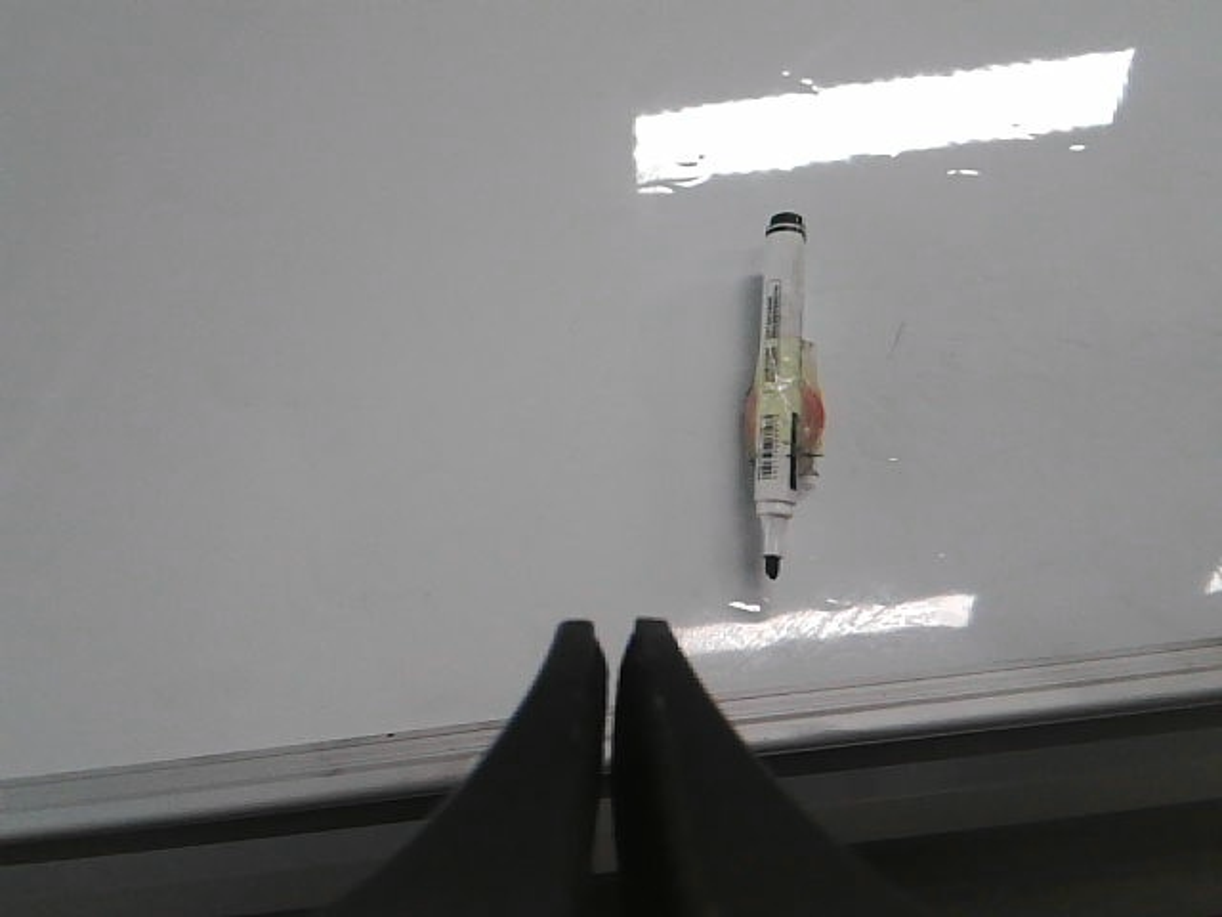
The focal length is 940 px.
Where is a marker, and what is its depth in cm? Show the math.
Pixel: (783, 402)
Edges: (749, 395), (820, 395)
Apparent size = 820 − 749 = 71 px
True size ≈ 2.5 cm
Depth = focal length × true size ÷ apparent size = 940 × 2.5 ÷ 71 = 33.1 cm
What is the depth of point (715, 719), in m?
0.088
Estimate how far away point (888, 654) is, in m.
0.339
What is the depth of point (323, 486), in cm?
36.5
